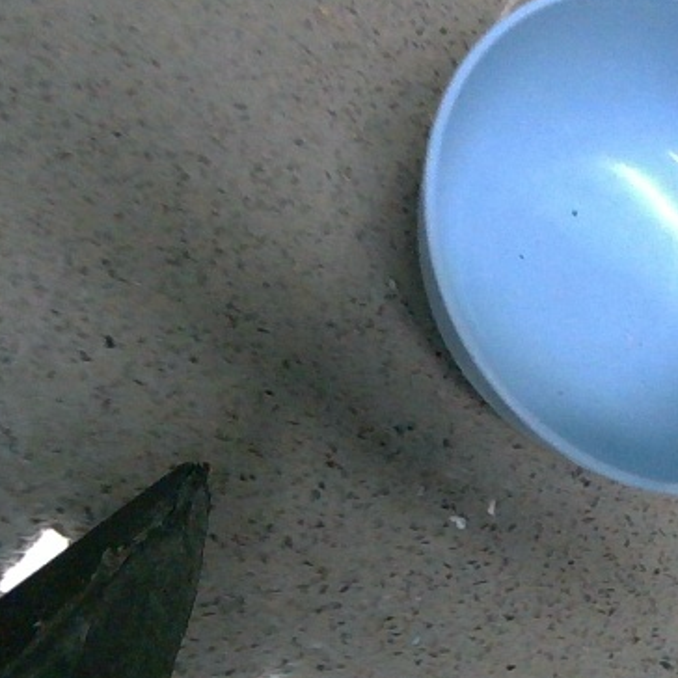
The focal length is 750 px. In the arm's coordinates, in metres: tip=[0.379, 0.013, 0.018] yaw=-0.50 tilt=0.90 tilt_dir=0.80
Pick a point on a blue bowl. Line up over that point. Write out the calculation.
Blue bowl: pixel (654, 246)
Where the gripper would land: (341, 549)
Error right in the picture ~ 0.094 m
Error up in the picture ~ 0.099 m
Picture right, in the arm's axes = (cos(yaw), sin(yaw)) = (cos(-0.50), sin(-0.50)) = (0.878, -0.479)
Picture up, in the arm's axes = (-sin(yaw), cos(yaw)) = (0.479, 0.878)
Move = error right * picture right + error up * picture up = 0.094 * (0.878, -0.479) + 0.099 * (0.479, 0.878) = (0.130, 0.042) m
New position = tip + move = (0.379, 0.013) + (0.130, 0.042) = (0.509, 0.055) m
Length of the move = sqrt(0.130**2 + 0.042**2) = 0.137 m
Lined up before the move (within 0.02 m)? 0.137 >= 0.02, so no
